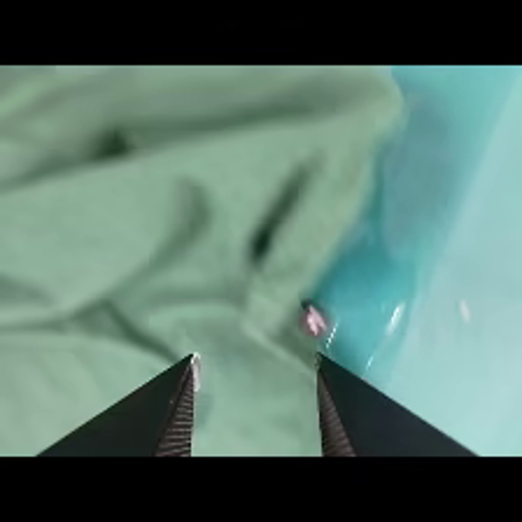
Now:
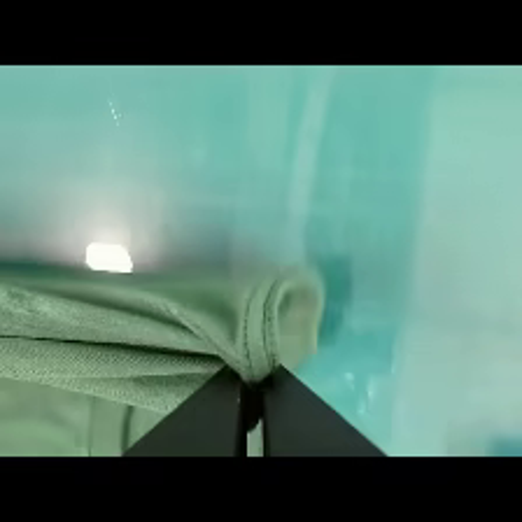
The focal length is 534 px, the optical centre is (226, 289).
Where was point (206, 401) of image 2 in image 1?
on the gripper
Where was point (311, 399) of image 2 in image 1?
on the gripper
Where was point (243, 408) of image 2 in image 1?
on the gripper
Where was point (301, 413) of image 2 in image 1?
on the gripper
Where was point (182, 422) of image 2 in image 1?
on the gripper
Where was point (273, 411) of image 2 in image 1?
on the gripper
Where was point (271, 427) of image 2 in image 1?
on the gripper
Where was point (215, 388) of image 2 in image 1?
on the gripper
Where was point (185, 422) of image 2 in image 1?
on the gripper
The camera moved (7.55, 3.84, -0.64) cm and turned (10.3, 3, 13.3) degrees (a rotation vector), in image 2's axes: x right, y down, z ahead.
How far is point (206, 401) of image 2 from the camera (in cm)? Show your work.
Match in image 1: it moves with the camera, so can't triangulate
Depth ~ 13.0 cm
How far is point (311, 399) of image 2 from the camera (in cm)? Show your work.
Match in image 1: it moves with the camera, so can't triangulate
Depth ~ 13.2 cm
